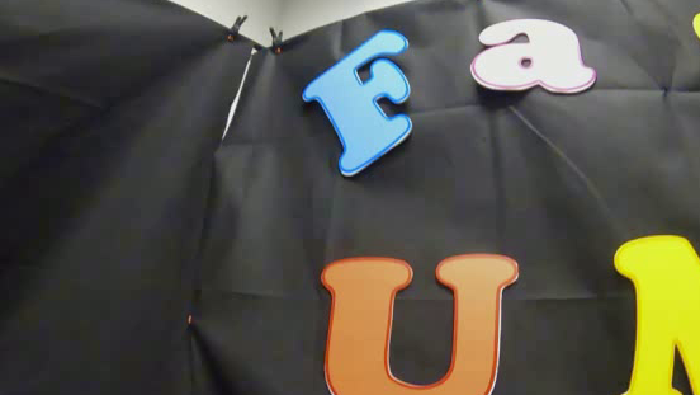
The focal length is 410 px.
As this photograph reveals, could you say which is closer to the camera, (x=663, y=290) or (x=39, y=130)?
(x=663, y=290)

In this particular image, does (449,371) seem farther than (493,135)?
No

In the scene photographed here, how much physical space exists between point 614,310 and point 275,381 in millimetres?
516

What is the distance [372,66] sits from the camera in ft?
2.718

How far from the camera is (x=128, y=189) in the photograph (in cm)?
69.1

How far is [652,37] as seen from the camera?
0.528m

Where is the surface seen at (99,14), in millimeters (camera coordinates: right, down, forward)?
(-564, -516, 709)

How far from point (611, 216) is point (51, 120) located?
0.956m

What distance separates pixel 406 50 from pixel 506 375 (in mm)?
725

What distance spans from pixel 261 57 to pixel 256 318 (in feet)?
2.500

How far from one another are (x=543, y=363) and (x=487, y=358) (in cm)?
7.8

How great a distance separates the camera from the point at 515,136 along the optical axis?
609 millimetres

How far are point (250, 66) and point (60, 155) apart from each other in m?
0.558

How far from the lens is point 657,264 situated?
41.3 centimetres

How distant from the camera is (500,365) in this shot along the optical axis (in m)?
0.462

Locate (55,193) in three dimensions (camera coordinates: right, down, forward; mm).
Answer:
(-526, -38, 585)

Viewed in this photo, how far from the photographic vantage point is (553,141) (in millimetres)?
567

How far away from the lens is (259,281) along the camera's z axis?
67.2 cm

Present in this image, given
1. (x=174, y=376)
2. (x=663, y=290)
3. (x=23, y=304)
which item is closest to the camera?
(x=663, y=290)

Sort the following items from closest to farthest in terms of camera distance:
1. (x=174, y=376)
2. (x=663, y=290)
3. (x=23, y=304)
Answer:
(x=663, y=290) < (x=23, y=304) < (x=174, y=376)

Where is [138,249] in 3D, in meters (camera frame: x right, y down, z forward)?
(-0.390, 0.092, 0.665)

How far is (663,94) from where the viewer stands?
1.611 ft

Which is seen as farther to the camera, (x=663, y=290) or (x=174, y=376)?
(x=174, y=376)
